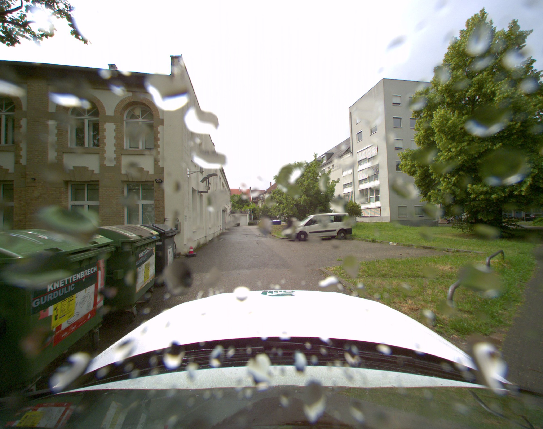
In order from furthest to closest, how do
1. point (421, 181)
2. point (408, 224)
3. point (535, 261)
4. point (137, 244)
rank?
point (408, 224), point (421, 181), point (535, 261), point (137, 244)

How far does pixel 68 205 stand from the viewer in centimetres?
850

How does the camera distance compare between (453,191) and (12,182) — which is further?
(453,191)

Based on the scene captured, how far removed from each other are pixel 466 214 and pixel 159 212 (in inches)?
727

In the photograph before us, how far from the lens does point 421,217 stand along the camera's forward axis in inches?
1100

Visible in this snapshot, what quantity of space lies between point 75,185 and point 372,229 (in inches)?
829

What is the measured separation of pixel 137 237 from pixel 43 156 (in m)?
9.17

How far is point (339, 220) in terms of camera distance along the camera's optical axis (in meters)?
14.8

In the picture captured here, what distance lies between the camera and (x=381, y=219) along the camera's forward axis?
28.8 meters

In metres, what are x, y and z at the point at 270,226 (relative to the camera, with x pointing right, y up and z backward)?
(-0.61, -1.58, -24.57)

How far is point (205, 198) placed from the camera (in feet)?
46.6

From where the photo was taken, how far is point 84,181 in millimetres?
8383

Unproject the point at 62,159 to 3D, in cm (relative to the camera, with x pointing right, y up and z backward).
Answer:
(-872, 215, -832)

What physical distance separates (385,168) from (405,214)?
21.9 feet

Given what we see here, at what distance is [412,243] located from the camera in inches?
374

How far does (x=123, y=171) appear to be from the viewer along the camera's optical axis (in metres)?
8.70

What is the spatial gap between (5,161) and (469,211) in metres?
23.8

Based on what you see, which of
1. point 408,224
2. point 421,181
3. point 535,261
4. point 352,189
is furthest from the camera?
point 352,189

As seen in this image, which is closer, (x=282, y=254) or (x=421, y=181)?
(x=282, y=254)

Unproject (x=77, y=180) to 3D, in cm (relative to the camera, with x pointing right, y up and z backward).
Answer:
(-812, 132, -833)

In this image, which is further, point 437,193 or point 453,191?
point 437,193

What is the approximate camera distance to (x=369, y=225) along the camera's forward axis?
21779 millimetres

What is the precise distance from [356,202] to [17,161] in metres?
30.7
